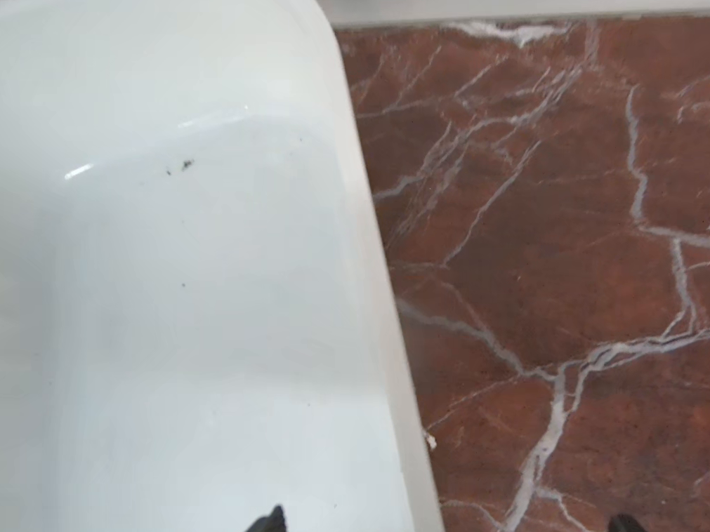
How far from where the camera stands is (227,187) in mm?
208

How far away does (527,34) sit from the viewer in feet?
0.62

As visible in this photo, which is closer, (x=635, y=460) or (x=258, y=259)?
(x=635, y=460)

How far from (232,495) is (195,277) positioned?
0.08 meters

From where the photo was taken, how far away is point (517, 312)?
0.17 meters

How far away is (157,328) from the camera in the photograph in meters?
0.20

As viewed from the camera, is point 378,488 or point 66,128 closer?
point 378,488

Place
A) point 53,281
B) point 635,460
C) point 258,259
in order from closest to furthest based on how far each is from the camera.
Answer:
point 635,460 < point 258,259 < point 53,281

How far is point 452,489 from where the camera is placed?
0.16 meters

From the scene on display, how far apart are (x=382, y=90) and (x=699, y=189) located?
13.1 centimetres

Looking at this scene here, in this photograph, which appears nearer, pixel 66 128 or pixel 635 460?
pixel 635 460

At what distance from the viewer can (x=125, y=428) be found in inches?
7.71

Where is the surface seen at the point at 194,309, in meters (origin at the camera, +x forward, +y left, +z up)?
(0.200, 0.060, -0.016)

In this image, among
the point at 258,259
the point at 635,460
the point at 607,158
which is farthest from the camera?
the point at 258,259

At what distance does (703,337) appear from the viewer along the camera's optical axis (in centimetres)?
14.6

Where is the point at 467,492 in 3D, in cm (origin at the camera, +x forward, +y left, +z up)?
(15.7, -3.9, -7.3)

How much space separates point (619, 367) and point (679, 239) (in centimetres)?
5.0

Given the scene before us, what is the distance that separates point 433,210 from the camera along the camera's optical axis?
0.18 meters

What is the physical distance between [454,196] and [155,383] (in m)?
0.13

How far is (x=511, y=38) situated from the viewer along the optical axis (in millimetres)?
191

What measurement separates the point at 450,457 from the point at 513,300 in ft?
0.19

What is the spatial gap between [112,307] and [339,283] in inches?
3.64

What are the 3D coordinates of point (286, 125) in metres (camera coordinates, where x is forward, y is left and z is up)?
(0.207, 0.027, 0.055)
